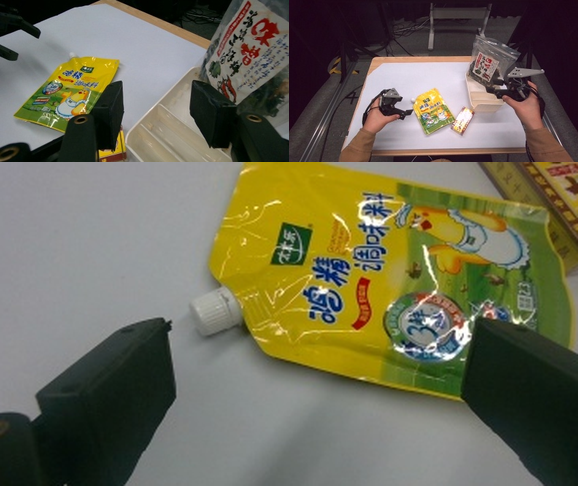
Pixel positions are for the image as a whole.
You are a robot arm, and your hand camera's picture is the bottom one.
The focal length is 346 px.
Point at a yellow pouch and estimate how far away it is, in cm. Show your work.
Position in the image: (403, 264)
Endpoints: (212, 246), (573, 318)
Size in the image = √((573 − 212)² + (318 − 246)²) = 368 px
Actual size ≈ 20.2 cm
Distance = focal length × actual size / size in the image = 346 × 20.2 / 368 = 19.0 cm
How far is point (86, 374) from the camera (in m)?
0.068
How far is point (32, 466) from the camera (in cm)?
5.3
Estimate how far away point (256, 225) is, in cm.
20.8
